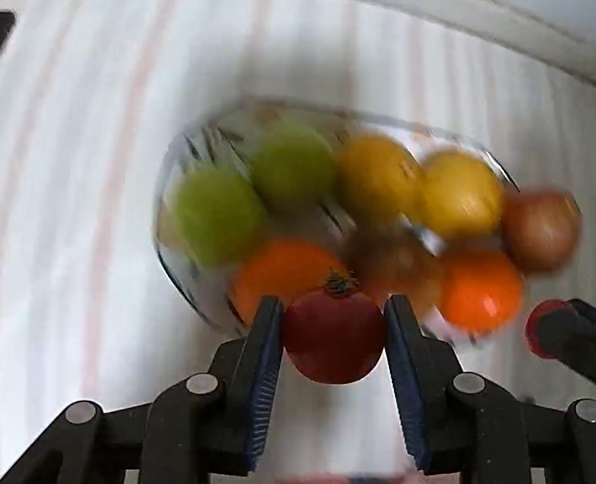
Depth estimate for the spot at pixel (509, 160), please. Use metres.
0.331
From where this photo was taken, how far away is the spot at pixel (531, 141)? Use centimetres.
34.1
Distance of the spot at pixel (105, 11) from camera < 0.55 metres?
yes
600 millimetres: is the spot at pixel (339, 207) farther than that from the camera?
no
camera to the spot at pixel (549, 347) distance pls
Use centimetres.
12.7
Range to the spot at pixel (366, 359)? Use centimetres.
11.1
